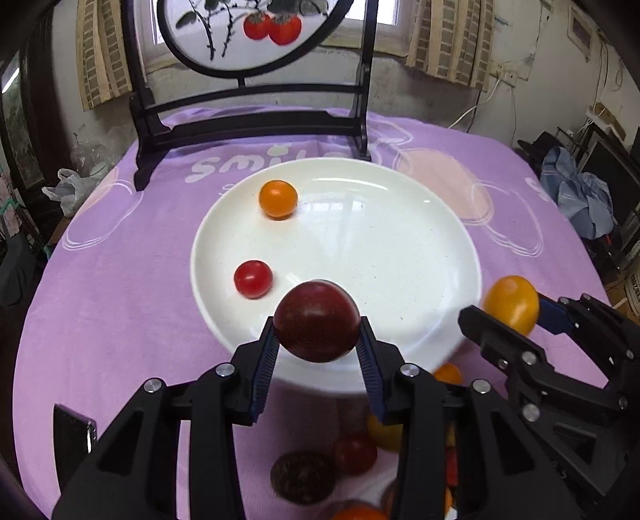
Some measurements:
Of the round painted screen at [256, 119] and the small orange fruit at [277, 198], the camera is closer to the small orange fruit.
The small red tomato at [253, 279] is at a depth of 17.9 cm.
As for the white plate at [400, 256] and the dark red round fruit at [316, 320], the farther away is the white plate.
